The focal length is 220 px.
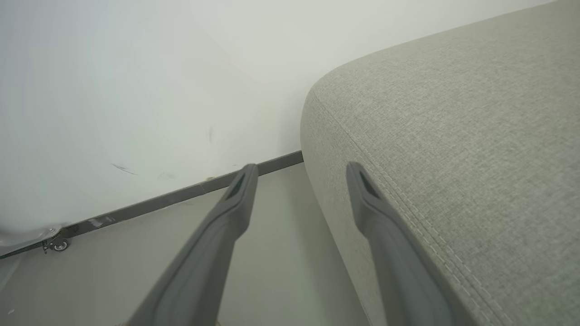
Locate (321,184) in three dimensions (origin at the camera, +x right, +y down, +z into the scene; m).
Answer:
(0.046, 0.006, 0.337)

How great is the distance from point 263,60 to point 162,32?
0.221m

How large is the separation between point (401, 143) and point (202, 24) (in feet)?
1.630

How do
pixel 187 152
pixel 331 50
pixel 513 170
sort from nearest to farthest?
pixel 513 170, pixel 331 50, pixel 187 152

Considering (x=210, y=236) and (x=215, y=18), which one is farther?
(x=215, y=18)

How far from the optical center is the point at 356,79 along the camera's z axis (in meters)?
0.306

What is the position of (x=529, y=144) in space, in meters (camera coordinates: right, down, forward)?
(0.168, -0.026, 0.151)

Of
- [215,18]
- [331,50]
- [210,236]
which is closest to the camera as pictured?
[210,236]

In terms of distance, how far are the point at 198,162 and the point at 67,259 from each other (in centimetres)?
52.7

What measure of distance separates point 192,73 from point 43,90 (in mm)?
342

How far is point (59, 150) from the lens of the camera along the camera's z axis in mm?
580

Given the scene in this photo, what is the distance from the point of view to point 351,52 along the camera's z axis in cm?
56.7

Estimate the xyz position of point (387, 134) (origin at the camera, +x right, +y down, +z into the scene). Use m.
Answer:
(0.094, -0.045, 0.218)

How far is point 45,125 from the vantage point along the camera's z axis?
53.4cm

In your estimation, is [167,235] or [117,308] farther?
[167,235]

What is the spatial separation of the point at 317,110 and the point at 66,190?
2.628 feet

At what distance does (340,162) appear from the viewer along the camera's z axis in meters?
0.267

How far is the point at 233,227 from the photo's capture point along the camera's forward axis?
0.283ft

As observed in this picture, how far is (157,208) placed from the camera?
2.514 feet

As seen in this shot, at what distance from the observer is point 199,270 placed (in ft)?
0.217

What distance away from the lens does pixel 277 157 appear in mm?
746

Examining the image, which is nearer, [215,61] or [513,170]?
[513,170]

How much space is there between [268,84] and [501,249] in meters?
0.571
